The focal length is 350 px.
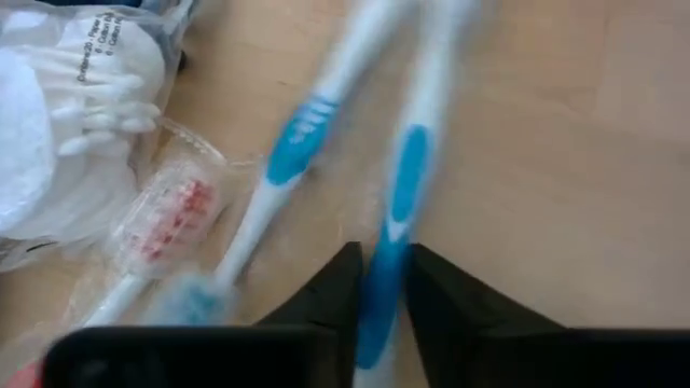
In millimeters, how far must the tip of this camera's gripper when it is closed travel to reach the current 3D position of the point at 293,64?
66

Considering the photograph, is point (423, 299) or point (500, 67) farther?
point (500, 67)

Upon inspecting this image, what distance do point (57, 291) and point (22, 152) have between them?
0.145 feet

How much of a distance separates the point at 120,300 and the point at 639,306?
0.139m

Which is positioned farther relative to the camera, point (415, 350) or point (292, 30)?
point (292, 30)

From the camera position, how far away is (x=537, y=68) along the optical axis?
0.103 metres

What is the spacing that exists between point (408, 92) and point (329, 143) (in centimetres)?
2.7

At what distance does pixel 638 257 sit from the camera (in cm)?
9.2

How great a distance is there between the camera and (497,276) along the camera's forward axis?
9.4 cm

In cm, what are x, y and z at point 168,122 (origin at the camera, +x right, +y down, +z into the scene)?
(-5.5, -2.2, 10.6)

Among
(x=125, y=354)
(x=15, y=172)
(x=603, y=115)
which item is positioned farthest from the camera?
(x=603, y=115)

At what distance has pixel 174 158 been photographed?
0.335 feet

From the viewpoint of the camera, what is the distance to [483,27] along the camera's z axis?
10.7 centimetres

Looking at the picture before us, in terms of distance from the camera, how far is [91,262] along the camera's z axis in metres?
0.100

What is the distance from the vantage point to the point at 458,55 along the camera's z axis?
102mm

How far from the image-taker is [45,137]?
0.079 metres

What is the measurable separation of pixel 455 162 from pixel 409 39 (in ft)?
0.128

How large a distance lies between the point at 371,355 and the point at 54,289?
93 millimetres

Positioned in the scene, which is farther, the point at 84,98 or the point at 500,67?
the point at 500,67

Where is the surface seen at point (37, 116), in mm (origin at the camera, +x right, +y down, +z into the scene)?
(-71, -18, 79)

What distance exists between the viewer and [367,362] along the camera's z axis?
0.290 feet

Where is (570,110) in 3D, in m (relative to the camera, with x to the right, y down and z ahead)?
(0.065, -0.025, 0.100)

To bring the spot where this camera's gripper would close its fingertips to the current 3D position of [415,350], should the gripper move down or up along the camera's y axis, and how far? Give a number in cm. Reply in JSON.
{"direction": "down", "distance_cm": 2.2}

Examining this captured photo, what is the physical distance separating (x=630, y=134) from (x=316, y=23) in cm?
10.0

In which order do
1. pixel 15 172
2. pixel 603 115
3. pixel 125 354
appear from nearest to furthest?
pixel 125 354
pixel 15 172
pixel 603 115

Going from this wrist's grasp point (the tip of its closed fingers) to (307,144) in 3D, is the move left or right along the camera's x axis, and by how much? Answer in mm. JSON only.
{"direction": "left", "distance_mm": 21}

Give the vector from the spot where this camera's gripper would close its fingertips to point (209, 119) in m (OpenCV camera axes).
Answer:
(-0.054, -0.043, 0.000)
